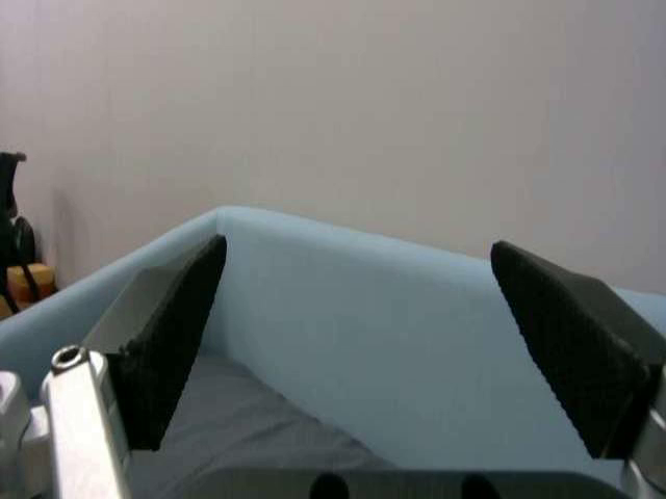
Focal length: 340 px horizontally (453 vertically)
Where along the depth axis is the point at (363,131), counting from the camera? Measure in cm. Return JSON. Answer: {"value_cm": 91.6}
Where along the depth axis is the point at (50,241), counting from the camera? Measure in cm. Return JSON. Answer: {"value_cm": 247.4}
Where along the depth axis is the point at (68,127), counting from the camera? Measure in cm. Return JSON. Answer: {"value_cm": 210.0}
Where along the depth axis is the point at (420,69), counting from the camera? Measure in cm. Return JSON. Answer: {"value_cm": 81.1}
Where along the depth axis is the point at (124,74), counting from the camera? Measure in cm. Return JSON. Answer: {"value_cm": 163.7}
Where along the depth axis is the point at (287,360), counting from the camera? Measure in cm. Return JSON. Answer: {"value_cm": 98.3}
